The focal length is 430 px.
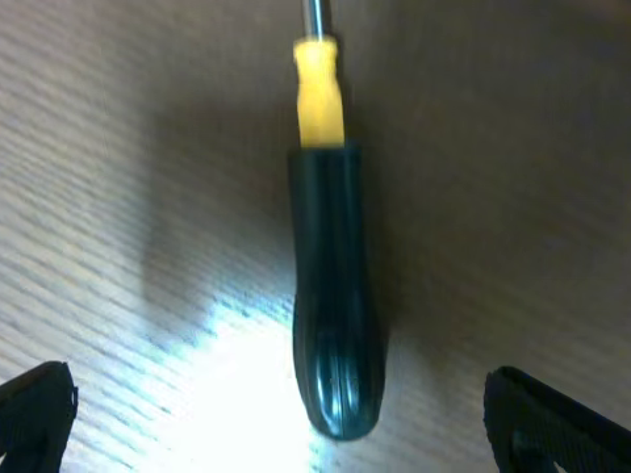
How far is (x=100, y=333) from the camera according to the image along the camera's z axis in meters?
0.12

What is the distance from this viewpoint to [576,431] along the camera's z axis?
7.0 centimetres

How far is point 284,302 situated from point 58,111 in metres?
0.08

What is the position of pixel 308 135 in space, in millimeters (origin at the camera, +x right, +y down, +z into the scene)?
(-2, -24, 101)

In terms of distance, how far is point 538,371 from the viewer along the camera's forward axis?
123 mm

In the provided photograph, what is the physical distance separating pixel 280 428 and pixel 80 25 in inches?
5.01

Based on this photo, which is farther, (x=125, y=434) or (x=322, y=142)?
(x=125, y=434)

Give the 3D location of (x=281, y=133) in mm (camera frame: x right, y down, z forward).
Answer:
(-9, -27, 112)

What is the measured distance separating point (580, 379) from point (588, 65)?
8.2cm

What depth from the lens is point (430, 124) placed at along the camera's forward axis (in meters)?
0.11

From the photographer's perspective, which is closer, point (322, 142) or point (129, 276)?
point (322, 142)

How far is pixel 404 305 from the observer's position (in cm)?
12.0

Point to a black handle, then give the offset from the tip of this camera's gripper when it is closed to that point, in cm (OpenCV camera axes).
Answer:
(337, 315), offset (1.4, -1.5, 1.0)

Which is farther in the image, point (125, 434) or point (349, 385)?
point (125, 434)

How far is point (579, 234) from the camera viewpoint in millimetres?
115

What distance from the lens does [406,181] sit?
0.11m

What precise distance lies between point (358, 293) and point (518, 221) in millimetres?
47

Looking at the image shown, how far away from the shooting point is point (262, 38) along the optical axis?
108 mm
